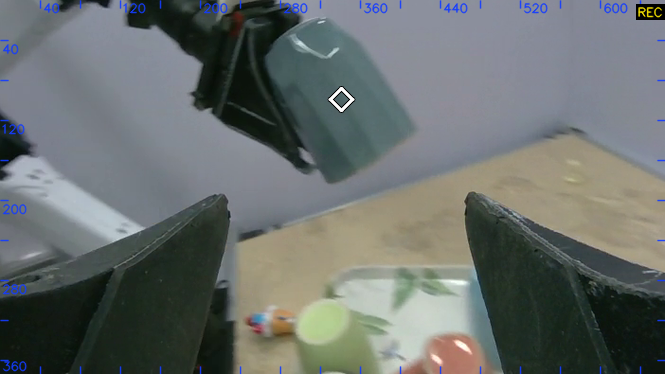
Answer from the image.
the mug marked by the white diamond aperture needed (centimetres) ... 7.5
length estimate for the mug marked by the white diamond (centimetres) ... 11.0
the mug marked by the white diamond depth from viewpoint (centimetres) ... 28.7
